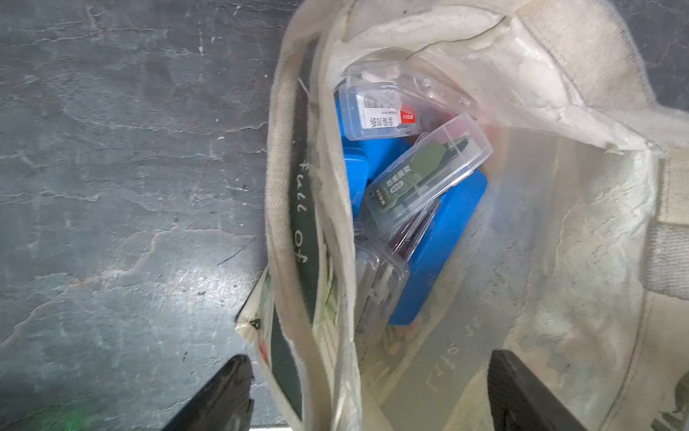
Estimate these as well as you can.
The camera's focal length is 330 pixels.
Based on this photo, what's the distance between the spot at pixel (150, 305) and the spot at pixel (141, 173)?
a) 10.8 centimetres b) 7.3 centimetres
a) 10.8 centimetres

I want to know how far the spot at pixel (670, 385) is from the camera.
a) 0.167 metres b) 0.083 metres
a) 0.167 metres

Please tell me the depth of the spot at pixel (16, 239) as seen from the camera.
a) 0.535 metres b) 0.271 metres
b) 0.271 metres

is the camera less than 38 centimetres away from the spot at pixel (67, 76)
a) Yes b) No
a) Yes

